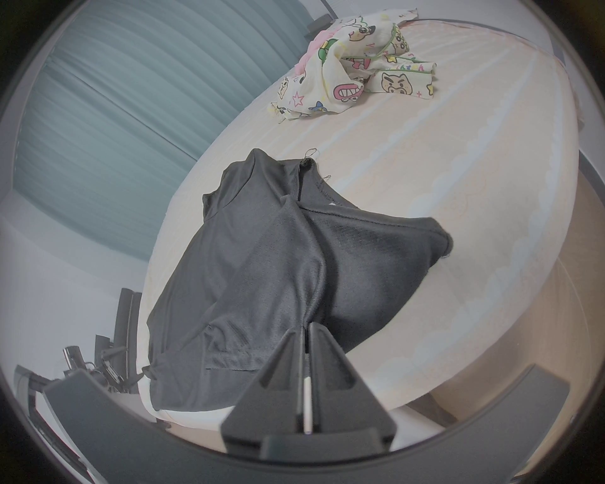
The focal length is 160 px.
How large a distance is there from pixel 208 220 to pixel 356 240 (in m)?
0.30

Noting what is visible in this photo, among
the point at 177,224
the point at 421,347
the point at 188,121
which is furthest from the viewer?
the point at 188,121

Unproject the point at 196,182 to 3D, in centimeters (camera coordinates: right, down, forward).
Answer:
(-46.2, -26.0, 61.2)

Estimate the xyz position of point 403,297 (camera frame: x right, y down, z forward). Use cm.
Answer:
(6.5, 3.6, 9.2)

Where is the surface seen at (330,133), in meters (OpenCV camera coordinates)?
(0.040, -0.157, 0.207)

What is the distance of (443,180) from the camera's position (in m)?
0.10

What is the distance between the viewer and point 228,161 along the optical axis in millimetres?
428

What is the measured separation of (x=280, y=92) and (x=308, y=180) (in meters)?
0.23

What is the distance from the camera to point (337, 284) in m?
0.11

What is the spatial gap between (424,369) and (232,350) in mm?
166

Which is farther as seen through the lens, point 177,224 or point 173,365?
point 177,224

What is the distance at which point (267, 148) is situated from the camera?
30.2cm

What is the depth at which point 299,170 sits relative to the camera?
7.36 inches

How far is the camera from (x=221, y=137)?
836 mm

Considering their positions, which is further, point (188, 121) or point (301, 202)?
point (188, 121)

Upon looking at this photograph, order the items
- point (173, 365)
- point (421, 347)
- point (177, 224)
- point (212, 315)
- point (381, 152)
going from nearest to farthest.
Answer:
point (421, 347) → point (381, 152) → point (212, 315) → point (173, 365) → point (177, 224)

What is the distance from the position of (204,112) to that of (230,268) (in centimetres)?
156.5

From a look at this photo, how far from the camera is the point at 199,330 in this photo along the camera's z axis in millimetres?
191

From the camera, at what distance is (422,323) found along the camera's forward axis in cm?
7.9

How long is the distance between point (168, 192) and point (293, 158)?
1.83 metres

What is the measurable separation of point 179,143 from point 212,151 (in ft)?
2.52

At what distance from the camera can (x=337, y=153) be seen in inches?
7.15

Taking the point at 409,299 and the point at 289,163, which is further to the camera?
the point at 289,163
